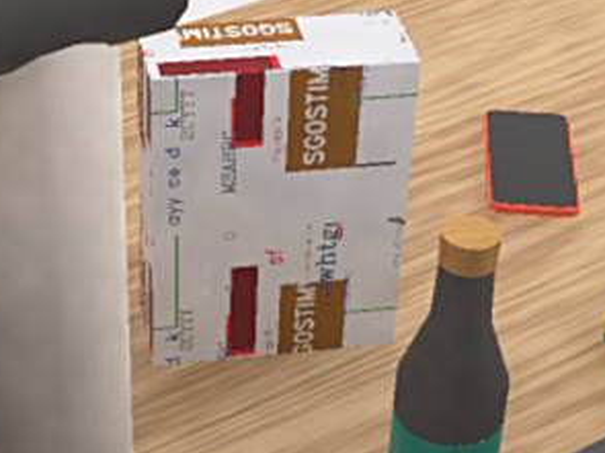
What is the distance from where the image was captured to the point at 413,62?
3.333 ft

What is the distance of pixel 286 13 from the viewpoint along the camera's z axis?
5.018 ft

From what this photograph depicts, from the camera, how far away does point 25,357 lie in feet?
2.098

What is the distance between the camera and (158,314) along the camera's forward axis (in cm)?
108.4

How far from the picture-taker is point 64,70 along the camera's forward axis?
0.576 meters

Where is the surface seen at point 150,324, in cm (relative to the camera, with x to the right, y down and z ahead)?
(-10.0, 6.5, 110.2)

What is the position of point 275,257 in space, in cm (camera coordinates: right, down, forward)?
(-1.7, 2.0, 107.7)

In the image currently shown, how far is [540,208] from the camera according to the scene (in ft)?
4.169

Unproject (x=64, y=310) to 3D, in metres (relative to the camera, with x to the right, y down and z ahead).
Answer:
(-0.089, 0.032, 0.629)

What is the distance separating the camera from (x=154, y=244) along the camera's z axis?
1.053m

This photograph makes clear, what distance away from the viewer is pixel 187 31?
3.395ft

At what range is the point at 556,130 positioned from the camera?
4.474 ft
